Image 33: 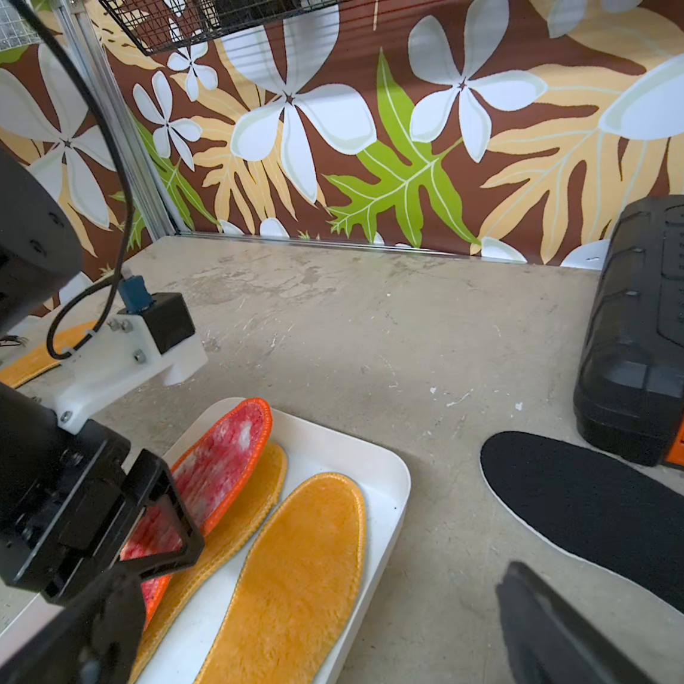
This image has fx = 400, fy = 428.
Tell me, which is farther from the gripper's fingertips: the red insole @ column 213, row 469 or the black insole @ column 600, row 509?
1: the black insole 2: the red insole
1

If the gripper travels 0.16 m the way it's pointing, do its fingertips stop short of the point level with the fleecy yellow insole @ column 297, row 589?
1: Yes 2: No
2

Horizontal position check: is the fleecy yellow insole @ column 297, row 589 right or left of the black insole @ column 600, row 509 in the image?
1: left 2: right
1

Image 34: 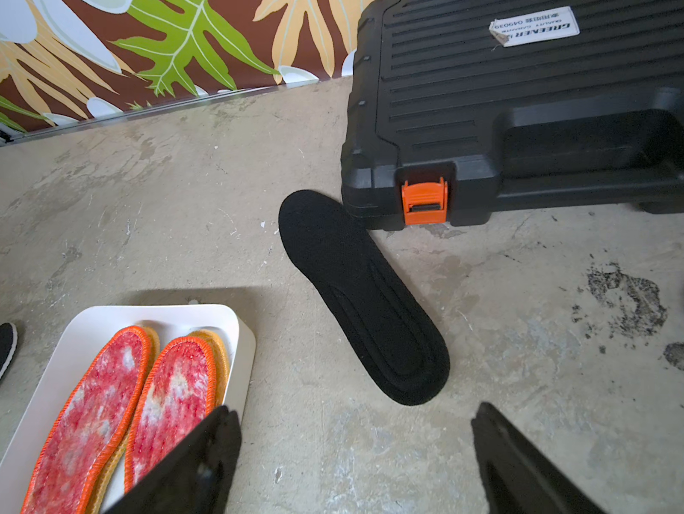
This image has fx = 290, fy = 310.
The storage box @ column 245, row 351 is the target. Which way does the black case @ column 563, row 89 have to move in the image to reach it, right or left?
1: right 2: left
2

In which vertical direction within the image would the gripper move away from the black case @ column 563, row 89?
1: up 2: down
2

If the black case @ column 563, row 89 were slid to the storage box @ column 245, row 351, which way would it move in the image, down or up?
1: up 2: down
2

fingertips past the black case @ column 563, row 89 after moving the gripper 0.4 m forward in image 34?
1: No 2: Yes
2

